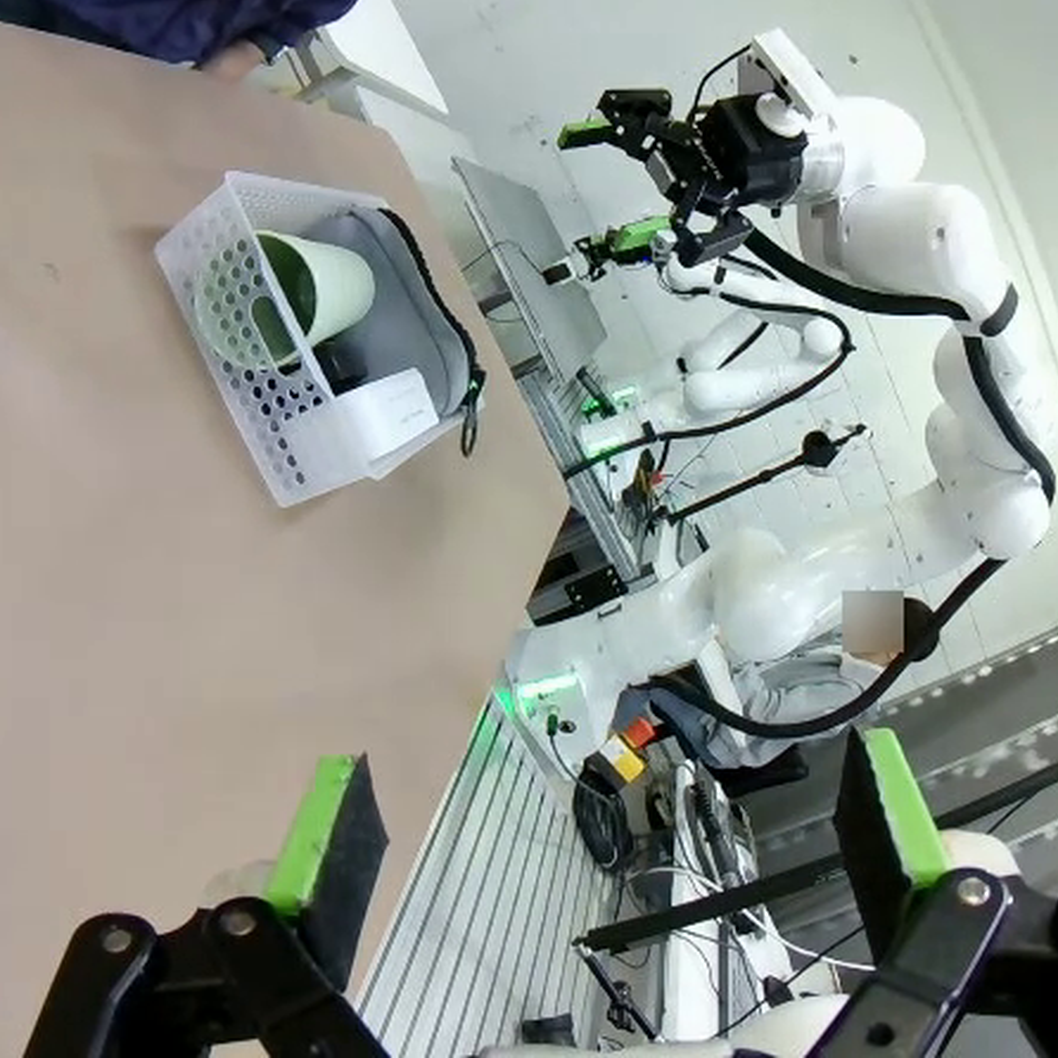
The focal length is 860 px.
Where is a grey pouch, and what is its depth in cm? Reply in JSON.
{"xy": [409, 328], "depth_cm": 68.6}
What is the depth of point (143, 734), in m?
0.35
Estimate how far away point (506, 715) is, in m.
1.06
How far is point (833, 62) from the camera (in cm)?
260.6
